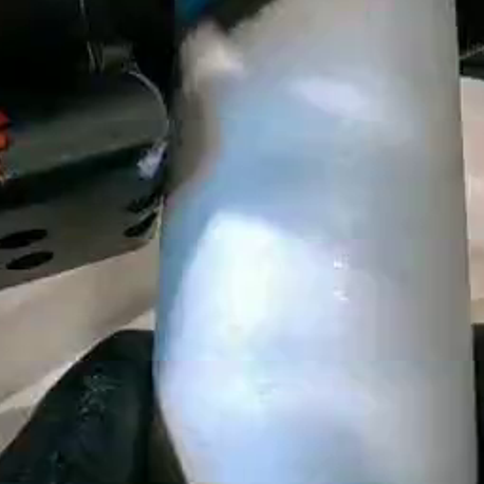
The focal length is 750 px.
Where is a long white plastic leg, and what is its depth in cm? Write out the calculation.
Location: (316, 399)
Endpoints: (158, 354), (469, 354)
Span in the image = 469 - 158 = 311 px
Actual span ≈ 3.6 cm
Depth = focal length × actual span / span in the image = 750 × 3.6 / 311 = 8.7 cm
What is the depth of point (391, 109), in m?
0.090
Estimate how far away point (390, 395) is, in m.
0.080
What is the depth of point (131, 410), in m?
0.084
